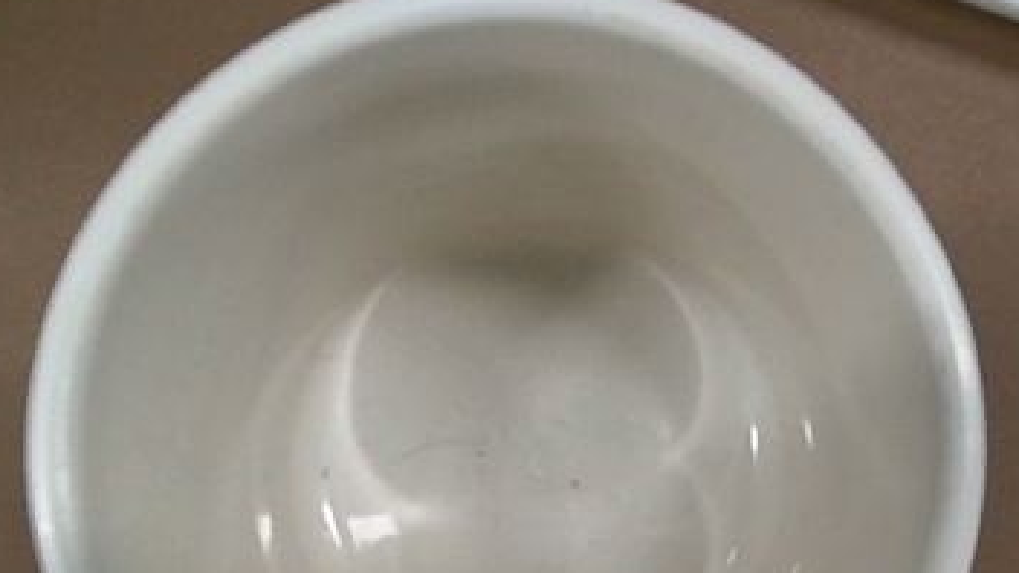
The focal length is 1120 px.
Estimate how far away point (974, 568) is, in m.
0.223
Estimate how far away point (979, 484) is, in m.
0.109
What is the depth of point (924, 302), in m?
0.110
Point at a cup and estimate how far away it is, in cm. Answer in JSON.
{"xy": [505, 412], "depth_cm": 16.5}
